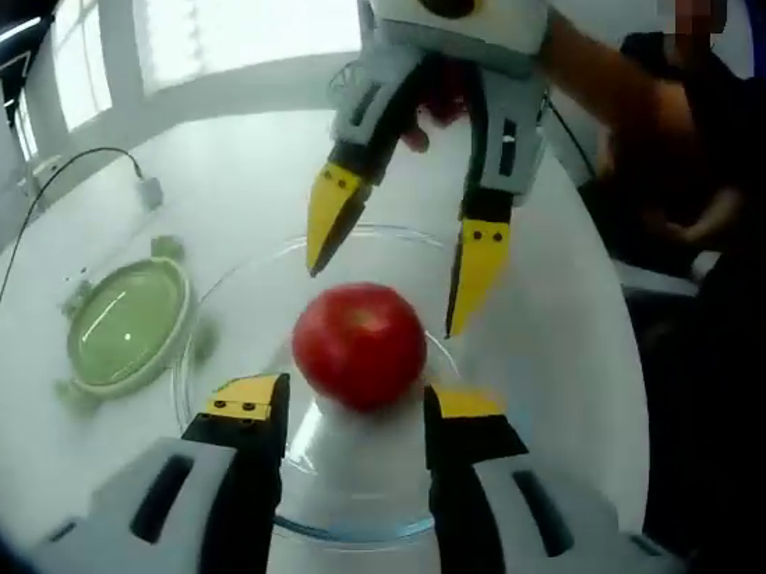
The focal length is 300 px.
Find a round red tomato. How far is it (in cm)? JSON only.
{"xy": [359, 345], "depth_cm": 12.3}
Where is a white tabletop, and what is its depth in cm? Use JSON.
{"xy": [254, 197], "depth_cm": 35.6}
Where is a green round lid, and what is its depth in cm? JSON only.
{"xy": [123, 330], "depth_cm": 18.9}
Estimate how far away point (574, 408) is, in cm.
13.5
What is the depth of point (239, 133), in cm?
63.2
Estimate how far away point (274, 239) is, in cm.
28.4
